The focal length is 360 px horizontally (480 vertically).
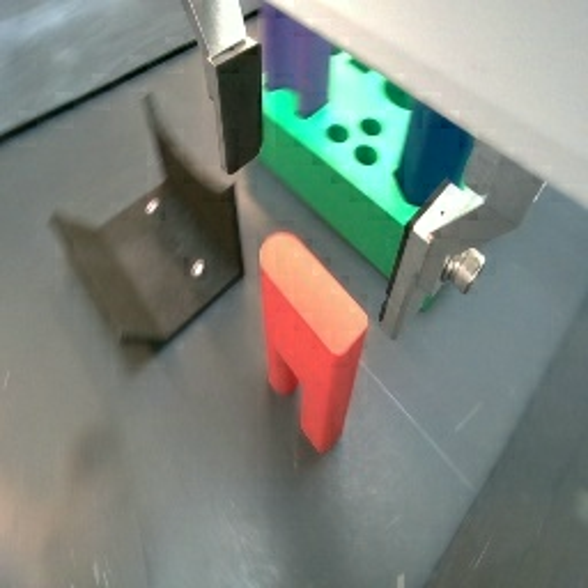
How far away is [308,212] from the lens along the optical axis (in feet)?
1.130

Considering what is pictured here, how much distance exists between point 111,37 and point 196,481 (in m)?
0.418

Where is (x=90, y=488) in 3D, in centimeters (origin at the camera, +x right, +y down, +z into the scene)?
(-12.7, 9.3, 23.0)

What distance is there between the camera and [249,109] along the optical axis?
0.154m

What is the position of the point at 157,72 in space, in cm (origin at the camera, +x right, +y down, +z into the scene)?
(-16.7, -21.6, 45.9)

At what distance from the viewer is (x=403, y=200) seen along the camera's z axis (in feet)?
0.915

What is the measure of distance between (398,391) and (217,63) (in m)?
0.203

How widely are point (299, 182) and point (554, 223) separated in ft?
0.799

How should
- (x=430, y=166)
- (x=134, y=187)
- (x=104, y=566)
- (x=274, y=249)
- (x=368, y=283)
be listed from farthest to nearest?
(x=134, y=187) > (x=368, y=283) > (x=430, y=166) > (x=104, y=566) > (x=274, y=249)

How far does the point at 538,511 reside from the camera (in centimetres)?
19.4

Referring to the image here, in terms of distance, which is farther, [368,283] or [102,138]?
[102,138]

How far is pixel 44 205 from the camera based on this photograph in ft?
1.142

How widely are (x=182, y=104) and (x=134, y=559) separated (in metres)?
0.361

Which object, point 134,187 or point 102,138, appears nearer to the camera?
point 134,187

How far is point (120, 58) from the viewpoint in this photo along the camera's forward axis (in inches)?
17.43

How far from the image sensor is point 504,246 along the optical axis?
1.066ft

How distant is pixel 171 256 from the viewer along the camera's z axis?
1.017 ft

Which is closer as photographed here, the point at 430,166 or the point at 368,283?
the point at 430,166

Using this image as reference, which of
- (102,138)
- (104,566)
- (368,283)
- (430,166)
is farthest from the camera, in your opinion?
(102,138)

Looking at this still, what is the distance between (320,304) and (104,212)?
265 mm

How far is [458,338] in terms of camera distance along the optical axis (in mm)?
281

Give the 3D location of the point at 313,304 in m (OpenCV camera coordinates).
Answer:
(0.013, 0.003, 0.172)

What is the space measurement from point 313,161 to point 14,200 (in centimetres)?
29.5
